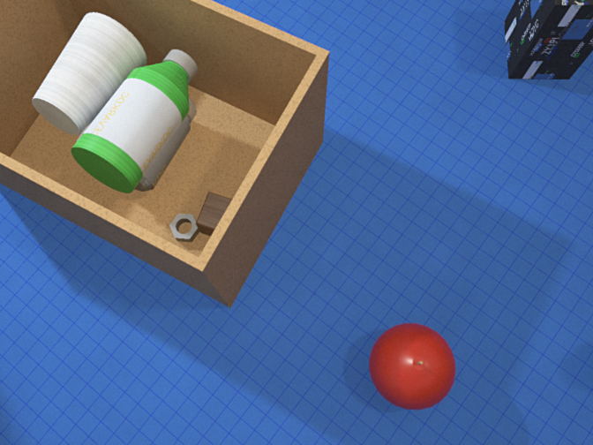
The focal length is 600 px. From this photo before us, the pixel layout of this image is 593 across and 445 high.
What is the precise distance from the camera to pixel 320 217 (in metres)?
0.610

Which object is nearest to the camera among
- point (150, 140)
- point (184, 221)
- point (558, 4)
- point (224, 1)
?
point (150, 140)

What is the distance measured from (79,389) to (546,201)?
0.496m

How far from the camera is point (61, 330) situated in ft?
1.900

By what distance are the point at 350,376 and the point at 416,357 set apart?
0.282ft

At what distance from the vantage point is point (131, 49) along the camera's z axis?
52.4cm

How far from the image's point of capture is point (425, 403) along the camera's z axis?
1.660ft

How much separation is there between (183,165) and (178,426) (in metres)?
0.262

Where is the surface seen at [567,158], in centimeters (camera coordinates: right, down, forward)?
(27.8, -6.6, 62.6)

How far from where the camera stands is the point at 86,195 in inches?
24.29

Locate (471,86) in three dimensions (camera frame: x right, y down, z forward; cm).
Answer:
(18.8, -14.7, 65.1)

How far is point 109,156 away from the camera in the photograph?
0.467 meters

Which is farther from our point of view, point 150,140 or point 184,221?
point 184,221

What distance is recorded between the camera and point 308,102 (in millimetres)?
486

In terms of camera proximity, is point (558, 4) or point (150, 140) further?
point (558, 4)

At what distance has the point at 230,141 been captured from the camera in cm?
63.3

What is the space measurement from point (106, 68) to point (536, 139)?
0.435 metres
